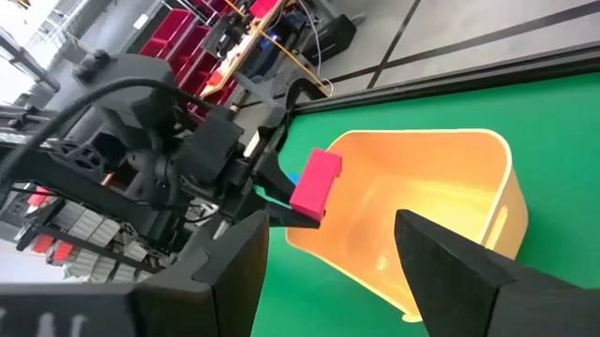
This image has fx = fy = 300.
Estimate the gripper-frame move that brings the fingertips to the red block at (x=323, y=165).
Right 1.1 cm / down 4.2 cm / forward 17.8 cm.
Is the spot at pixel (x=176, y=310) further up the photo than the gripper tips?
Nope.
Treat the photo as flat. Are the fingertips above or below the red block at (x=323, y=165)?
Below.
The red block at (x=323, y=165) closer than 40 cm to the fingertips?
Yep.
